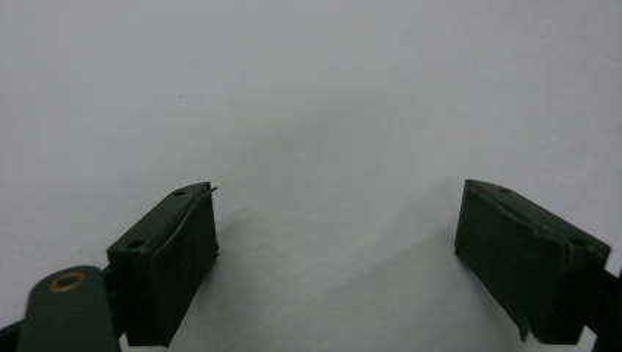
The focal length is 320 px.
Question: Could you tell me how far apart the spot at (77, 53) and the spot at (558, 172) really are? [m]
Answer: 0.21

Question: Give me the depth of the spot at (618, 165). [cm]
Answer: 12

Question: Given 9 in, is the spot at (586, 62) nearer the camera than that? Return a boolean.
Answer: true

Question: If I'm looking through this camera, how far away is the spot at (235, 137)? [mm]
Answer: 125

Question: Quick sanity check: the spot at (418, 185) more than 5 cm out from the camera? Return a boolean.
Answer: true

